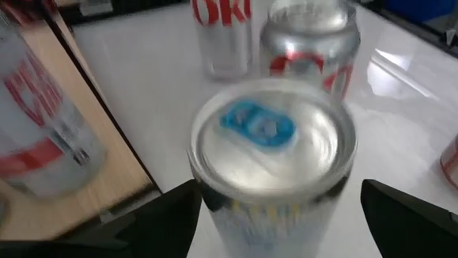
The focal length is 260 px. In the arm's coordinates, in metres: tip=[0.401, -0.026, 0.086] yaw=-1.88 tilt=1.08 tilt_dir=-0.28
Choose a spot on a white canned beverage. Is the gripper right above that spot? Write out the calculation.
White canned beverage: pixel (51, 149)
Spot straight below the gripper: (278, 189)
Error right in the picture ≈ -0.127 m
Error up in the picture ≈ 0.036 m
Picture right, in the arm's axes = (cos(yaw), sin(yaw)) = (cos(-1.88), sin(-1.88)) = (-0.304, -0.953)
Picture up, in the arm's axes = (-sin(yaw), cos(yaw)) = (0.953, -0.304)
Move = error right · picture right + error up · picture up = -0.127 · (-0.304, -0.953) + 0.036 · (0.953, -0.304) = (0.073, 0.110) m
Goal = tip + move = (0.401, -0.026) + (0.073, 0.110) = (0.474, 0.084) m
Length of the move = √(0.073² + 0.110²) = 0.132 m
Lined up (within 0.02 m)? 0.132 ≥ 0.02, so no
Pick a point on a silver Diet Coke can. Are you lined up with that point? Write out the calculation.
Silver Diet Coke can: pixel (222, 16)
Spot straight below the gripper: (278, 189)
Error right in the picture ≈ -0.043 m
Error up in the picture ≈ 0.204 m
Picture right, in the arm's axes = (cos(yaw), sin(yaw)) = (cos(-1.88), sin(-1.88)) = (-0.304, -0.953)
Picture up, in the arm's axes = (-sin(yaw), cos(yaw)) = (0.953, -0.304)
Move = error right · picture right + error up · picture up = -0.043 · (-0.304, -0.953) + 0.204 · (0.953, -0.304) = (0.207, -0.021) m
Goal = tip + move = (0.401, -0.026) + (0.207, -0.021) = (0.608, -0.047) m
Length of the move = √(0.207² + (-0.021)²) = 0.208 m
Lined up (within 0.02 m)? 0.208 ≥ 0.02, so no
